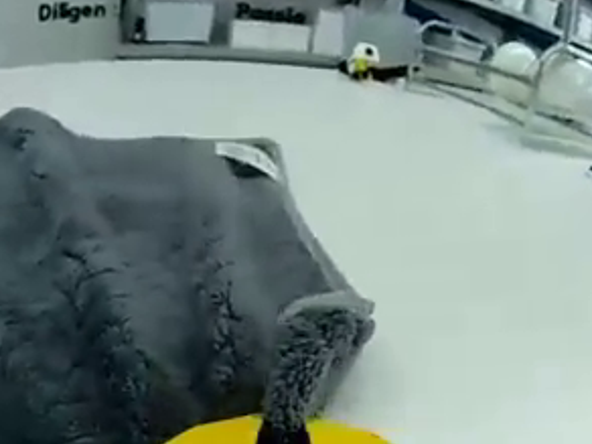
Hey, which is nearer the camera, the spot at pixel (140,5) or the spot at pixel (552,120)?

The spot at pixel (552,120)

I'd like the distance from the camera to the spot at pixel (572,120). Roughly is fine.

0.62 metres

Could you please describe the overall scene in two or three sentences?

A fluffy grey cloth lies on a white surface, with part of it near a yellow piece at the bottom edge of the view. In the background there are a toy-like figure with a white head and a yellow beak, a rack holding pale rounded items, and some panels with dark lettering.

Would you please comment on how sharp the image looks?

Rather soft and blurry

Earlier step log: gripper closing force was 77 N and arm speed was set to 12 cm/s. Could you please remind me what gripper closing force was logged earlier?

77 N

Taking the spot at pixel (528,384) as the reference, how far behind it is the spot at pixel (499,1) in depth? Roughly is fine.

2.19 metres

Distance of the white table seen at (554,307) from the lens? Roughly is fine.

0.21 metres

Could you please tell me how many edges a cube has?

12 edges

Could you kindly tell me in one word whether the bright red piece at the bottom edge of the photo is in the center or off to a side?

Yellow

